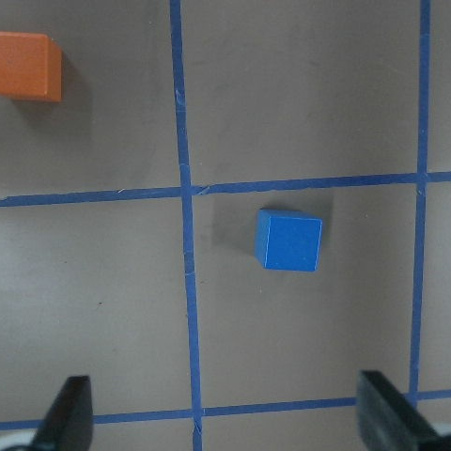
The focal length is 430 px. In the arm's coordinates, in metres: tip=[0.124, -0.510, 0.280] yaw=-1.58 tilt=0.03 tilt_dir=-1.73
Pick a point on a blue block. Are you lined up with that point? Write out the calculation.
Blue block: at (287, 235)
Spot straight below the gripper: (193, 256)
Offset right in the picture ≈ 0.082 m
Offset up in the picture ≈ 0.027 m
Picture right, in the arm's axes = (cos(yaw), sin(yaw)) = (cos(-1.58), sin(-1.58)) = (-0.009, -1.000)
Picture up, in the arm's axes = (-sin(yaw), cos(yaw)) = (1.000, -0.009)
Move = offset right * picture right + offset up * picture up = 0.082 * (-0.009, -1.000) + 0.027 * (1.000, -0.009) = (0.026, -0.082) m
New position = tip + move = (0.124, -0.510) + (0.026, -0.082) = (0.150, -0.592) m
Length of the move = sqrt(0.026^2 + (-0.082)^2) = 0.086 m
Lined up (within 0.02 m)? 0.086 >= 0.02, so no
